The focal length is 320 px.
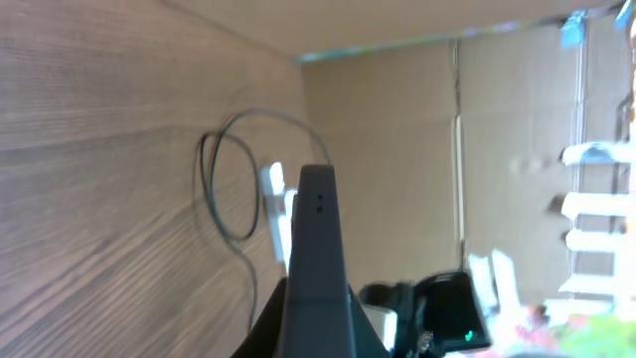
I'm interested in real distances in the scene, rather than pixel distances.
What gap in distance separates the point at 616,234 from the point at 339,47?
92.5cm

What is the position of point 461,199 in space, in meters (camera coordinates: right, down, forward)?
(0.425, 0.059, 0.961)

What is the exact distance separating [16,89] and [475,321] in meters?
0.41

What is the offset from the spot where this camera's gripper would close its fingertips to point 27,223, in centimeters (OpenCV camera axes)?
(-22.1, -0.1, 14.8)

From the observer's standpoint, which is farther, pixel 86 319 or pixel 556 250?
pixel 556 250

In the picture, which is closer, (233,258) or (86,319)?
(86,319)

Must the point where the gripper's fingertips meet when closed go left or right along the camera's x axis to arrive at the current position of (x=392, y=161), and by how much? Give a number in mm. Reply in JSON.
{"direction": "right", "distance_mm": 222}

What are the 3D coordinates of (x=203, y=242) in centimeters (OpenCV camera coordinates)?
(-16.2, 8.7, 45.1)

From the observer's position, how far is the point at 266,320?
0.07m

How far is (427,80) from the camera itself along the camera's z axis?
906 mm

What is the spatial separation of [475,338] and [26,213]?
0.37 metres

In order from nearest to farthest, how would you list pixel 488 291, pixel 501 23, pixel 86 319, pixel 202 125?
pixel 86 319, pixel 202 125, pixel 501 23, pixel 488 291

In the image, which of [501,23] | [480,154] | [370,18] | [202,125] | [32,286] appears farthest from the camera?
[480,154]

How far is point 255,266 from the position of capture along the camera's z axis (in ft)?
1.96

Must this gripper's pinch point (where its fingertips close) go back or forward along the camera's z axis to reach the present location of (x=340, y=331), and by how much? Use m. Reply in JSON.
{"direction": "back", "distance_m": 0.033}

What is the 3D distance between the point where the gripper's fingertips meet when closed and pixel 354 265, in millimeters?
1037

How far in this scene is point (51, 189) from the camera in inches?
10.29

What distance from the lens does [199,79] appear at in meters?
0.47

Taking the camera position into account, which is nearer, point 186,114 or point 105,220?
point 105,220

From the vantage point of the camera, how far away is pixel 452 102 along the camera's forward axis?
2.969 feet

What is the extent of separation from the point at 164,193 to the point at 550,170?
97.0 cm

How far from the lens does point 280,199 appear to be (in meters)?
0.65

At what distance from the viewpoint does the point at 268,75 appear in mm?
732

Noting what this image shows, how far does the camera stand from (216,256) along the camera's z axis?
48.0 cm

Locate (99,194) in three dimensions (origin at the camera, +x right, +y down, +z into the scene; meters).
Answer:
(-0.208, 0.014, 0.303)

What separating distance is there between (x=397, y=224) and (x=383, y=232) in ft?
0.18

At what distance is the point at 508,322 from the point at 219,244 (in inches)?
39.03
